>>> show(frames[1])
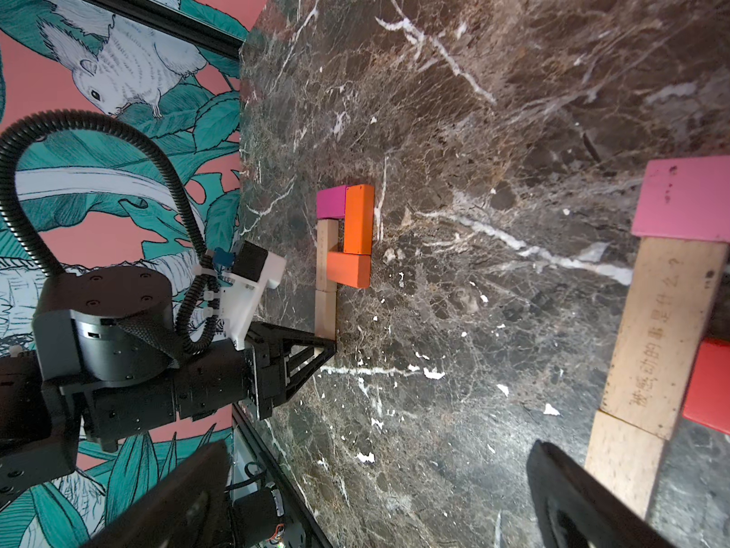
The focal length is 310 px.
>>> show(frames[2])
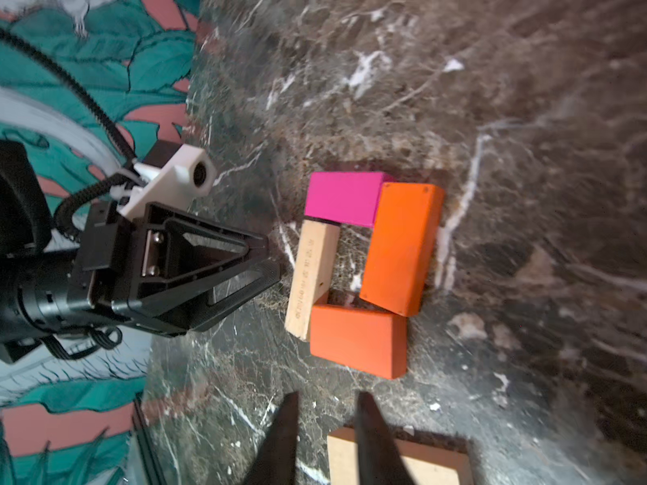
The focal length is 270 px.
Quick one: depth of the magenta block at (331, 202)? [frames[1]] approximately 0.332m
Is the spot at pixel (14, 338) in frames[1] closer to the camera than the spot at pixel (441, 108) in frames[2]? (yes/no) no
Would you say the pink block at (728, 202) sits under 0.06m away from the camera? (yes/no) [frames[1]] no
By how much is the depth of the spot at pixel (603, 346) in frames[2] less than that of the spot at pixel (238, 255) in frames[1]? 0.202m
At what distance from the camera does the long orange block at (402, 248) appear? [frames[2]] approximately 0.135m
